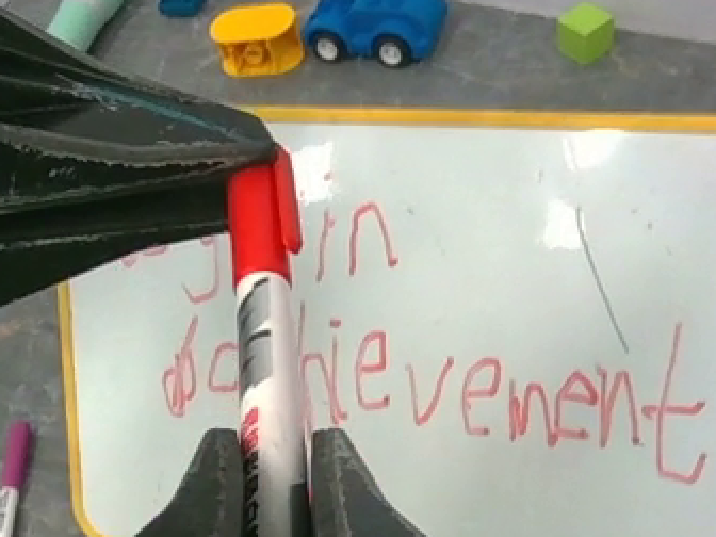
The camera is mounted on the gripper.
What depth does the camera see the spot at pixel (x=651, y=369) at? (Unit: cm) Digits only.
33.6
Give me the range from the camera to the spot at pixel (x=73, y=128). (Unit: cm) Digits only.
17.7
Determine whether the spot at pixel (x=561, y=499) is positioned at a distance of less than 20 cm from the camera. (Y/N)
N
The spot at pixel (x=561, y=145) — depth? (Unit: cm) Digits only.
33.3
In three-dimensional space, how far apart are the spot at pixel (x=73, y=128) and the spot at pixel (x=697, y=246)? (Unit: cm) Digits only.
22.5
distance camera the spot at pixel (x=35, y=90)
(Unit: cm) Digits only.
17.5
Which has the larger depth value, the spot at pixel (x=299, y=482) or the spot at pixel (x=697, y=246)?
spot at pixel (x=697, y=246)
What distance separates the spot at pixel (x=299, y=482) from the spot at pixel (x=561, y=145)? (Unit: cm) Digits only.
23.4
